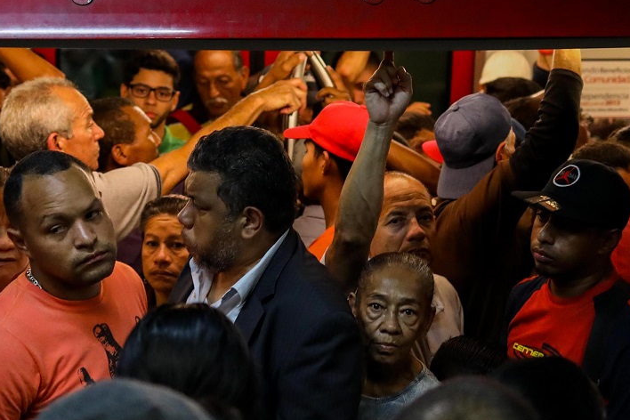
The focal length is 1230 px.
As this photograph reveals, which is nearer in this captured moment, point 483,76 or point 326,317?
point 326,317

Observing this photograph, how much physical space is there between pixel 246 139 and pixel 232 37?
26 centimetres

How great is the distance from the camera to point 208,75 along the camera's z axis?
6.39 m

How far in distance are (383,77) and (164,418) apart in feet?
6.70

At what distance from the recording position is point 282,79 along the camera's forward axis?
553cm

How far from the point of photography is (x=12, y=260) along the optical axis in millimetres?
4079

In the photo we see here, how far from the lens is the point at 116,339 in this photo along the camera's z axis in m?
3.10

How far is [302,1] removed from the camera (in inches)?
123

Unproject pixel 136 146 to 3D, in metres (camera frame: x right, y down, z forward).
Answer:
(-0.73, -0.26, 5.09)

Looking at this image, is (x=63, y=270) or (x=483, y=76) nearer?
(x=63, y=270)

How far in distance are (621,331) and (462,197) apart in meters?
1.24

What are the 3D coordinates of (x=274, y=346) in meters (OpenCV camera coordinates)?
(-0.09, 0.31, 2.83)

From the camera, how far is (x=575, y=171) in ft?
11.4

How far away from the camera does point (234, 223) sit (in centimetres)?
306

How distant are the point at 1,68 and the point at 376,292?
2647mm

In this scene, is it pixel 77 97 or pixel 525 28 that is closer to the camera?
pixel 525 28

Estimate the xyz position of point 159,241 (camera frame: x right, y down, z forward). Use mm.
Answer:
(-551, 113, 4405)

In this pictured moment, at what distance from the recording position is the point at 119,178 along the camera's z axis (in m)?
4.32

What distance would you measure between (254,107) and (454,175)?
0.90 metres

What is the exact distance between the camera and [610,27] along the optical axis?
312 cm

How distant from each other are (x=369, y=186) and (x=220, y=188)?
512 mm

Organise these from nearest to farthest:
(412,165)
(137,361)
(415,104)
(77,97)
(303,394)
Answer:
(137,361) → (303,394) → (77,97) → (412,165) → (415,104)

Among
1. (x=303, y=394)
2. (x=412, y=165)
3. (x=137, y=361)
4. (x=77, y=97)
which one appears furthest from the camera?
(x=412, y=165)
